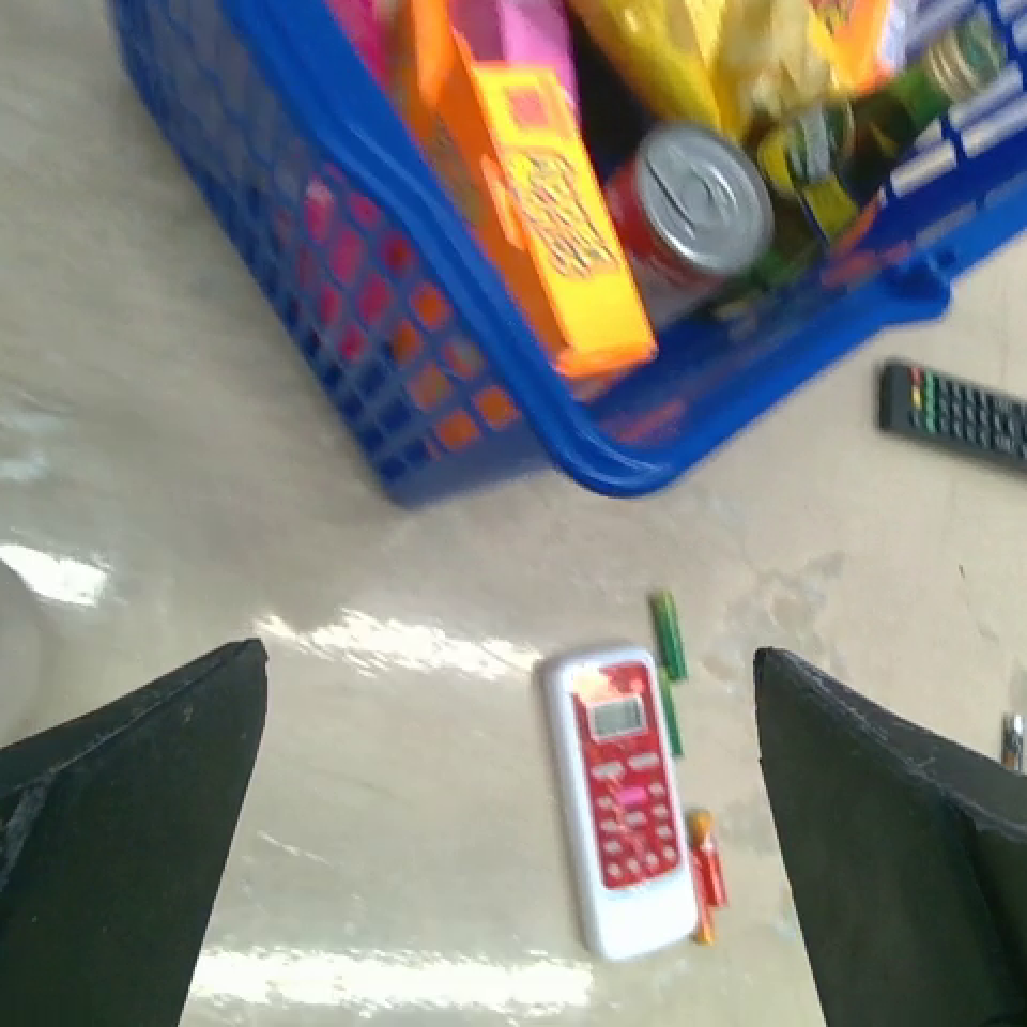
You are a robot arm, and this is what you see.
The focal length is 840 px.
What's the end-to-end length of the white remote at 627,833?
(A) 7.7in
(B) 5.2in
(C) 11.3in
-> B
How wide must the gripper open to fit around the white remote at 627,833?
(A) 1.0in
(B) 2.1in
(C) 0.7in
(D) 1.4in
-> B
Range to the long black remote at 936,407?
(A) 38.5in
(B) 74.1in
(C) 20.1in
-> C
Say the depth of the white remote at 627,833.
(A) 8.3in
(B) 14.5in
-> B
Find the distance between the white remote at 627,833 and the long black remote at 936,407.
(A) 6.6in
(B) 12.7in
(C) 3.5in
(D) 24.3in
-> B
